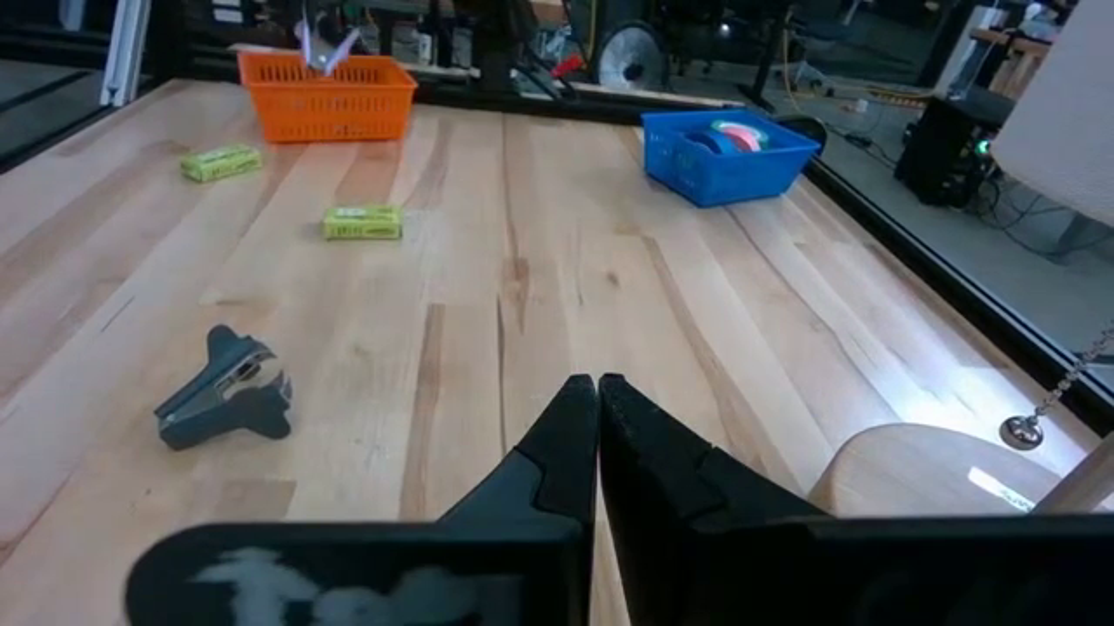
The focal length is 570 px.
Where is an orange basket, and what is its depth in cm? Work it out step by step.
Pixel: (328, 91)
Edges: (253, 97), (411, 97)
Apparent span = 411 − 253 = 158 px
Real span ≈ 13.8 cm
Depth = focal length × real span / apparent span = 570 × 13.8 / 158 = 49.8 cm
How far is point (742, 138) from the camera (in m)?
0.538
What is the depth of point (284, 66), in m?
0.566
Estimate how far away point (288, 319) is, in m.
0.324
